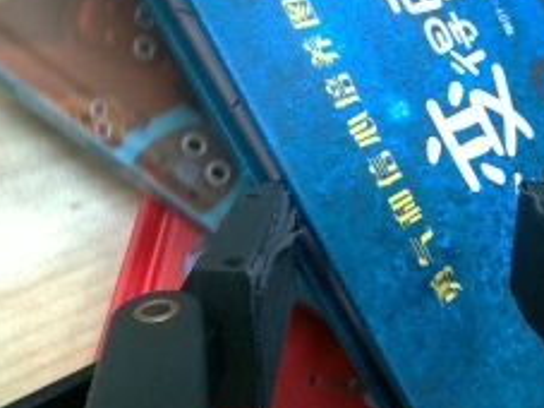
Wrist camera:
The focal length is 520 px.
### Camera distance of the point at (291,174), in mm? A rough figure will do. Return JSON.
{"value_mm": 105}

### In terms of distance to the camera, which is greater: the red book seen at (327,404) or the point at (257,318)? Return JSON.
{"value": "red book seen at (327,404)"}

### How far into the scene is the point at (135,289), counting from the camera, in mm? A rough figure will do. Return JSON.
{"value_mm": 143}

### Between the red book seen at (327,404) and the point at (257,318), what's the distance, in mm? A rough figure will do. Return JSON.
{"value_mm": 87}

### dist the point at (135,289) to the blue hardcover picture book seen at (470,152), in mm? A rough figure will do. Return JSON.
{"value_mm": 98}

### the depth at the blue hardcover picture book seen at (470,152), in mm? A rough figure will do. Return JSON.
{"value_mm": 139}

